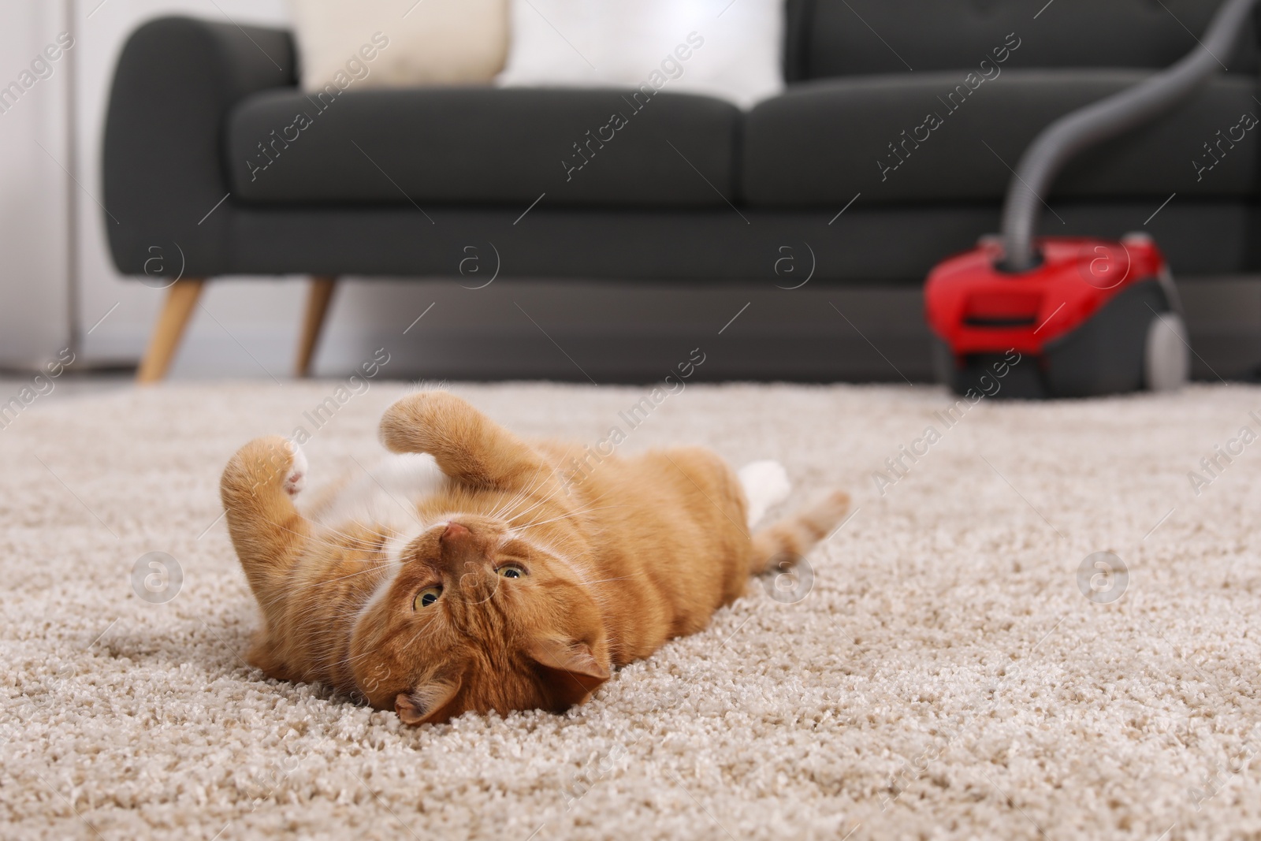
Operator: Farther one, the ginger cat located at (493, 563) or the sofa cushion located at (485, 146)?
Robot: sofa cushion
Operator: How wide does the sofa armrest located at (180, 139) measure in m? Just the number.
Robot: 0.19
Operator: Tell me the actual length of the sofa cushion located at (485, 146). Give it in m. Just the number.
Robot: 0.75
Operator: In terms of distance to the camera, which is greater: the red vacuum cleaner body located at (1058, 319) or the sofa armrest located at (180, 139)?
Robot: sofa armrest
